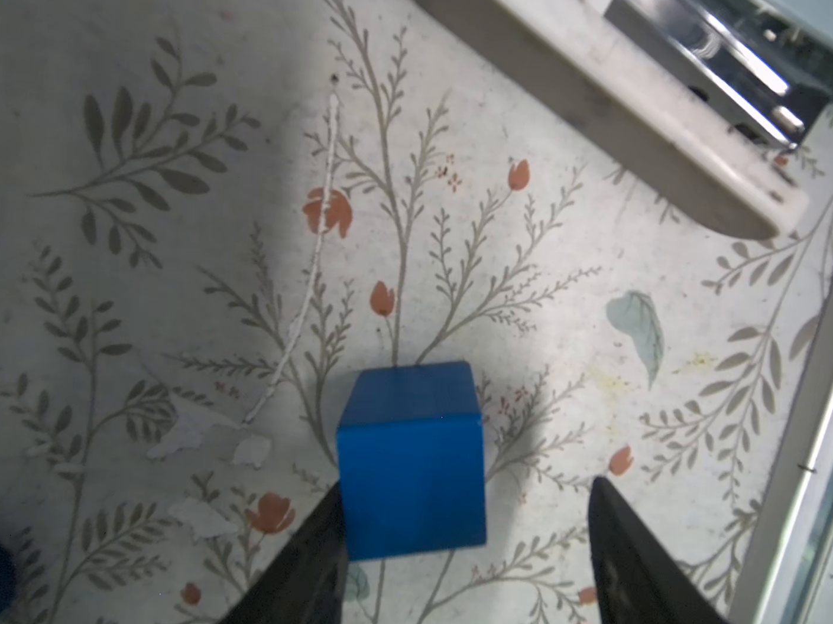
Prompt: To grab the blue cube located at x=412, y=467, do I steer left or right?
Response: Left

